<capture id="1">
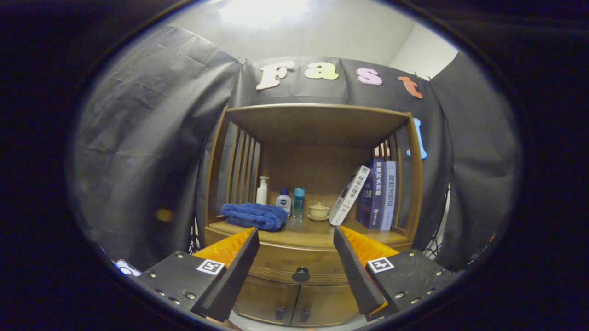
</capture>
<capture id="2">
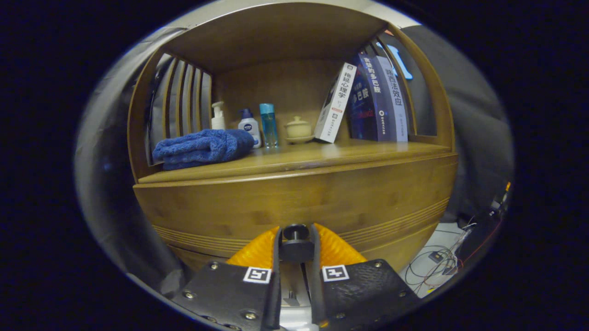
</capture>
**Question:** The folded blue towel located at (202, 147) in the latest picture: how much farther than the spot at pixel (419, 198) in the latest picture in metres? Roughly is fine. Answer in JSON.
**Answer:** {"value_m": 0.05}

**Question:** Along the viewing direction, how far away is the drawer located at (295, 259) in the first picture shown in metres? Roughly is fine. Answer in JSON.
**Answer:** {"value_m": 0.28}

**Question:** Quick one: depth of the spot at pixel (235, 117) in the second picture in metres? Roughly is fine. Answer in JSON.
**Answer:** {"value_m": 0.46}

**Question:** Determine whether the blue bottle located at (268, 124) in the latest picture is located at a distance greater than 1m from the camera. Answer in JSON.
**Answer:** {"value": false}

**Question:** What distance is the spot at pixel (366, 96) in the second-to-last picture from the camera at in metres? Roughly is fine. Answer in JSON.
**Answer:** {"value_m": 0.78}

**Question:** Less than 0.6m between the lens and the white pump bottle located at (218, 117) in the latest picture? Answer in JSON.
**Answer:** {"value": true}

